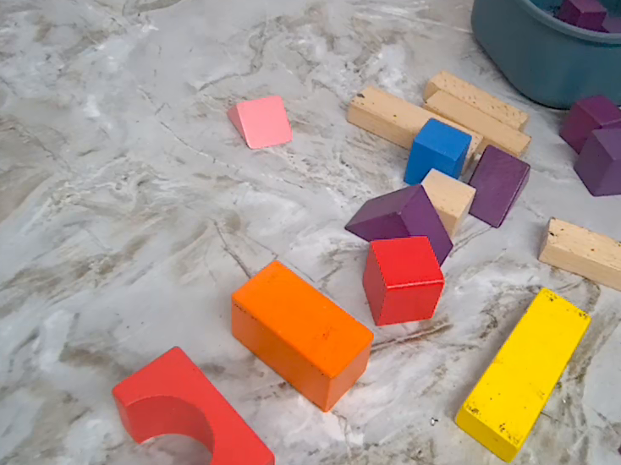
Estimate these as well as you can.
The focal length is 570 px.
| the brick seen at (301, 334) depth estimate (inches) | 9.1 |
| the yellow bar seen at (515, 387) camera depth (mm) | 250 |
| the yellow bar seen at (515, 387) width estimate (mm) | 28 |
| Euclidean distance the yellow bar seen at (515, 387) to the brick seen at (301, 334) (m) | 0.096 |
